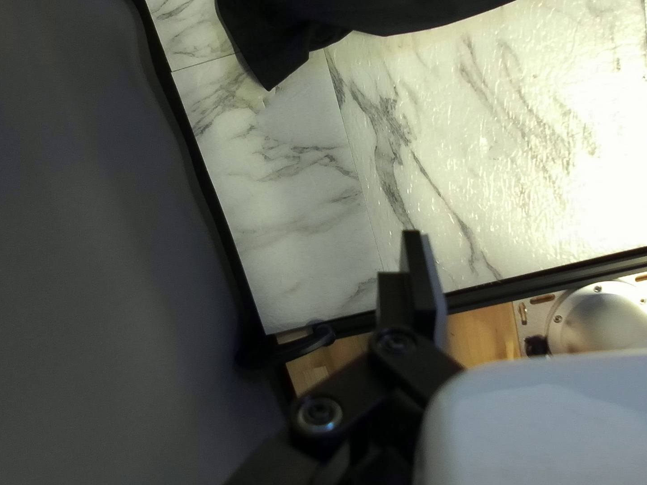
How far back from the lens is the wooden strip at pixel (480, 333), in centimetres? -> The wooden strip at pixel (480, 333) sits about 57.4 cm away.
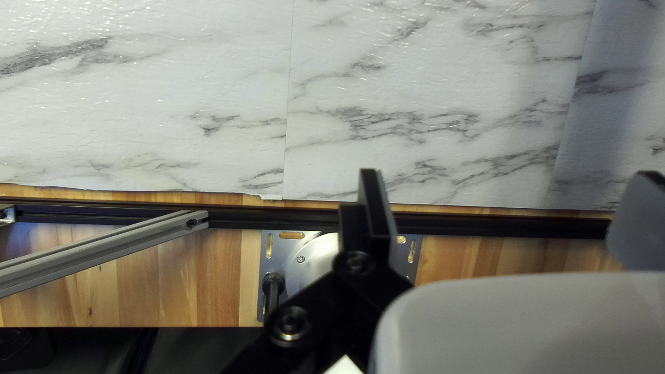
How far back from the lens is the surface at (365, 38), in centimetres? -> The surface at (365, 38) sits about 43.3 cm away.
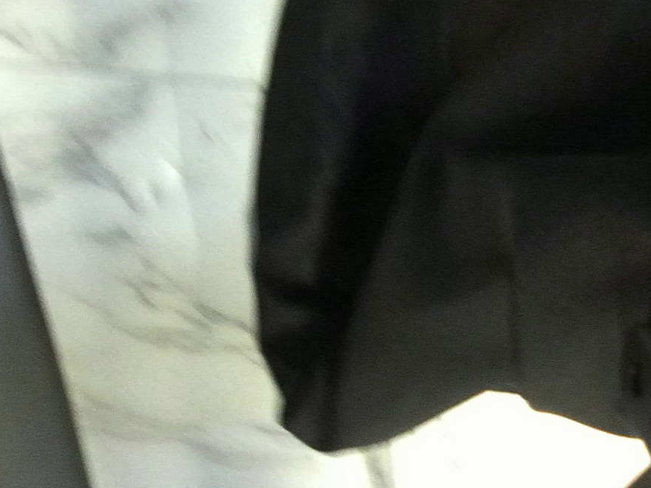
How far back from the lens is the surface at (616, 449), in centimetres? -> The surface at (616, 449) sits about 32.1 cm away.
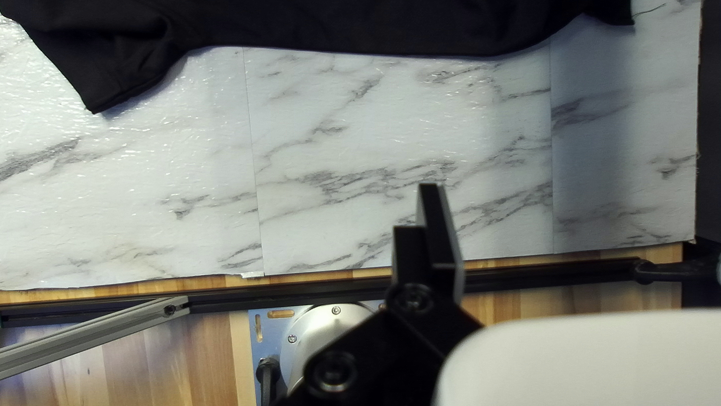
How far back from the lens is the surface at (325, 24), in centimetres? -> The surface at (325, 24) sits about 51.6 cm away.
